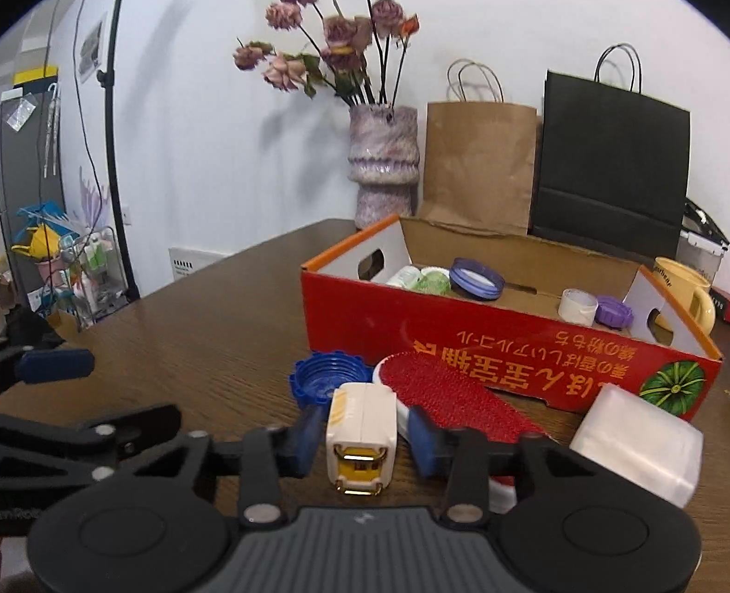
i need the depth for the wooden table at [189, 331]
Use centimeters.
About 31.0 centimeters from the camera.
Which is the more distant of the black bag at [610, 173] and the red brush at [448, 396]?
The black bag, it's more distant.
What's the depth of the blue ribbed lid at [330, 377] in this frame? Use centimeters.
It's about 22.0 centimeters away.
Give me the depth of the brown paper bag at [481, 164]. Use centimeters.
Estimated at 53.7 centimeters.
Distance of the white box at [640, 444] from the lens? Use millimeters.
Approximately 130 millimeters.
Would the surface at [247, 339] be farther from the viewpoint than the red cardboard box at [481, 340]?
Yes.
